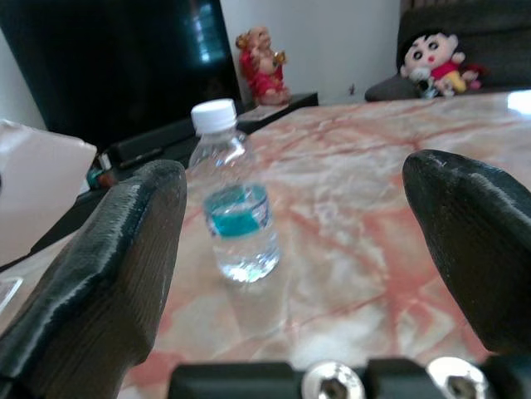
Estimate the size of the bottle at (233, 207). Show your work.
True size ≈ 13.9 cm
Endpoints: (198, 106), (259, 278)
Size in the image = sqrt((259 - 198)^2 + (278 - 106)^2) = 182 px
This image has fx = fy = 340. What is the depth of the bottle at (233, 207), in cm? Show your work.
Distance = focal length * true size / size in the image = 340 * 13.9 / 182 = 26.0 cm
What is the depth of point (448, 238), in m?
0.078
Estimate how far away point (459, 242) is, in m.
0.074
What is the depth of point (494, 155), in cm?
39.6
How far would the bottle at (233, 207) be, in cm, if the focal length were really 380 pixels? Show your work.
Distance = focal length * true size / size in the image = 380 * 13.9 / 182 = 29.0 cm
